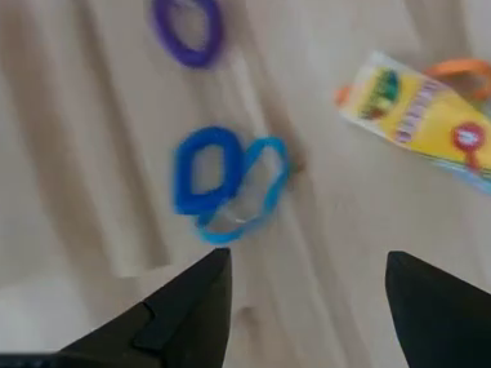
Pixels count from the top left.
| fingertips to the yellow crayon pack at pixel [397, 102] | Right: 5.4 cm, up: 3.1 cm, forward: 11.8 cm |
